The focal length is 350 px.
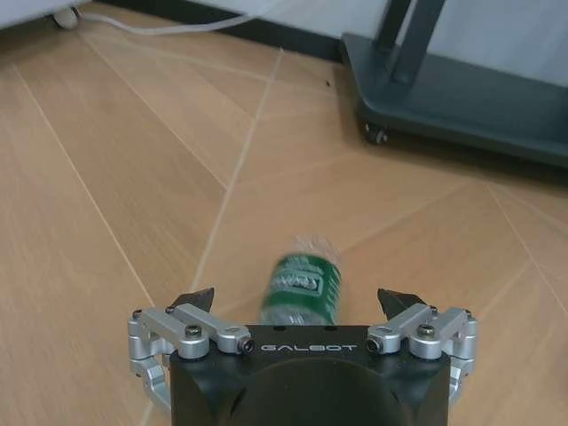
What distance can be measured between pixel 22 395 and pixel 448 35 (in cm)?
101.6

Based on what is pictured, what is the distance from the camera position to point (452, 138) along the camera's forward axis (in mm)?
527

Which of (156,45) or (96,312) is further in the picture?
(156,45)

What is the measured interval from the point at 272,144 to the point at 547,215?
1.467 feet

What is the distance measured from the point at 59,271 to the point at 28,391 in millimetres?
100

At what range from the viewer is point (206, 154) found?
470mm

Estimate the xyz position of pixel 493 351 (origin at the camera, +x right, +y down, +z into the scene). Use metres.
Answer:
(0.204, 0.128, 0.326)

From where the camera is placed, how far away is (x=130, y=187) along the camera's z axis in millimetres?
390

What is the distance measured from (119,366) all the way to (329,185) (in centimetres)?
33.1

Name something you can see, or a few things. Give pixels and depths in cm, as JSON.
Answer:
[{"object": "bottle", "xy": [304, 284], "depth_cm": 26.1}, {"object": "floor", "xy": [115, 222], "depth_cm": 34.8}]

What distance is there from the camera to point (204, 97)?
1.968 ft

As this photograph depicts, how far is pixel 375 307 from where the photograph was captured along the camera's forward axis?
335 mm

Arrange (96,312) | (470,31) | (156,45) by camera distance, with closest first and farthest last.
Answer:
(96,312) < (156,45) < (470,31)

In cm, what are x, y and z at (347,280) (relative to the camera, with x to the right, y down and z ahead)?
(7.0, 6.6, 35.3)

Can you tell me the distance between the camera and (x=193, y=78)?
0.65m

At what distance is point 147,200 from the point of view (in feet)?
1.25

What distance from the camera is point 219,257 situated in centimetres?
34.2

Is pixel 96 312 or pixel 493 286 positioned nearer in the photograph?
pixel 96 312
